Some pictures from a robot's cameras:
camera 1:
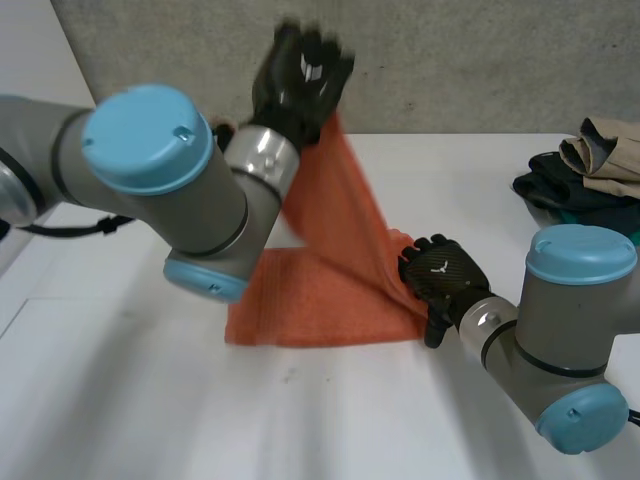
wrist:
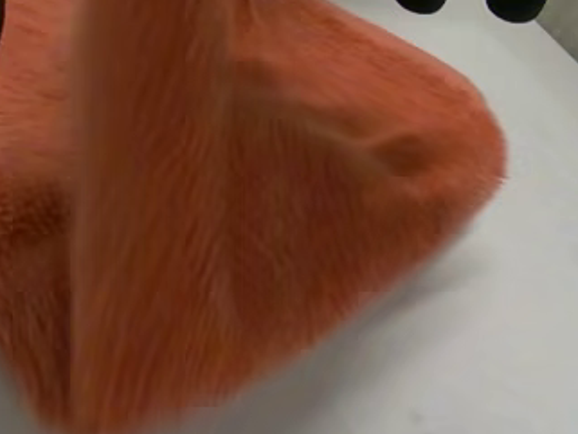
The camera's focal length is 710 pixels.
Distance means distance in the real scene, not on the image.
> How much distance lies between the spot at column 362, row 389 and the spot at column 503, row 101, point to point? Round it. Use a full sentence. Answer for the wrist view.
The distance from the spot at column 362, row 389 to the spot at column 503, row 101 is 28 cm.
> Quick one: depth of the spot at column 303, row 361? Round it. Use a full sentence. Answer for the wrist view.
The distance between the lens and the spot at column 303, row 361 is 18 cm.
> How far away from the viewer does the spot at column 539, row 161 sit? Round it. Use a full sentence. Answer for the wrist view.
The z-distance from the camera to the spot at column 539, row 161 is 38 cm.
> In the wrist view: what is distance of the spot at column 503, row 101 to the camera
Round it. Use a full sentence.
From the look of it, the spot at column 503, row 101 is 41 cm from the camera.
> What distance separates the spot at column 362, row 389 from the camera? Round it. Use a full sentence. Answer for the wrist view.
In camera coordinates, the spot at column 362, row 389 has a depth of 18 cm.
